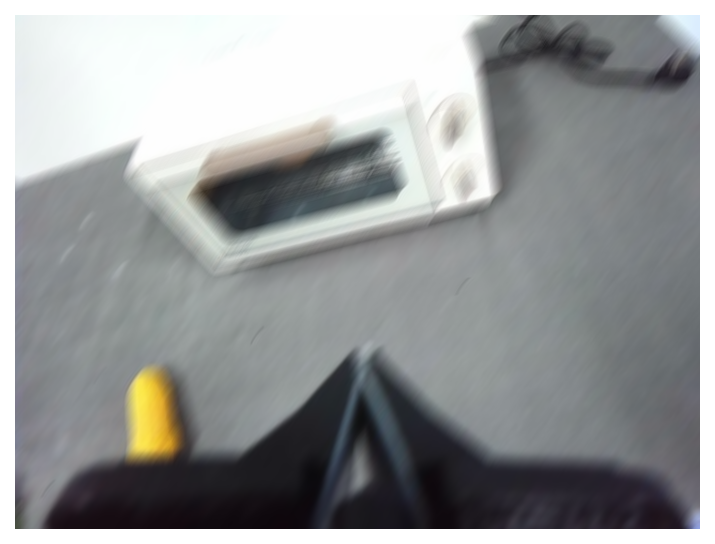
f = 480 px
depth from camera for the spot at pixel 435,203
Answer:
roughly 21.8in
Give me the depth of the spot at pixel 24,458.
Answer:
roughly 22.1in
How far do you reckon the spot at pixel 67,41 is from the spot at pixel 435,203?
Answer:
roughly 25.8in
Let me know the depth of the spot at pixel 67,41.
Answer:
roughly 30.1in
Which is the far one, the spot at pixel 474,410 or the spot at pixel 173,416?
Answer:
the spot at pixel 173,416
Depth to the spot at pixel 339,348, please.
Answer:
roughly 20.8in
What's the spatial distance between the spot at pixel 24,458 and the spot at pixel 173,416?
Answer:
roughly 7.7in
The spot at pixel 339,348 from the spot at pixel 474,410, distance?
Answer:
roughly 6.3in
